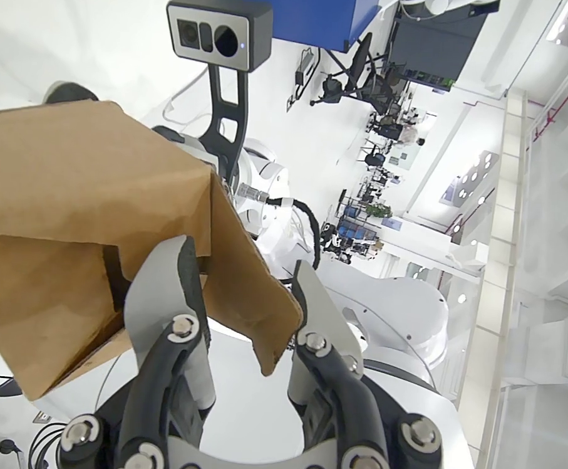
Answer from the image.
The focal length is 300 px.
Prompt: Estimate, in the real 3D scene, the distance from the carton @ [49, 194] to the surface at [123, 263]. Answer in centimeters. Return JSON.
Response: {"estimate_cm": 3.2}

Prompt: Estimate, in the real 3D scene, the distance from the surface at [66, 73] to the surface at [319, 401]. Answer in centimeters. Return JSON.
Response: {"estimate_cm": 42.5}

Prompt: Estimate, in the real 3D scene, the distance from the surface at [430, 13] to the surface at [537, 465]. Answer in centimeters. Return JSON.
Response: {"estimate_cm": 550.4}

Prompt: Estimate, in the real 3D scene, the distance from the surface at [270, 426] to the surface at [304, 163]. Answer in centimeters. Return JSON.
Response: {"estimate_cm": 395.3}

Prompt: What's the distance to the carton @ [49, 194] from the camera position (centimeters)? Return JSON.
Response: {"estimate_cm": 8.1}

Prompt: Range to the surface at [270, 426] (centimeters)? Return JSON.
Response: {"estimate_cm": 29.4}

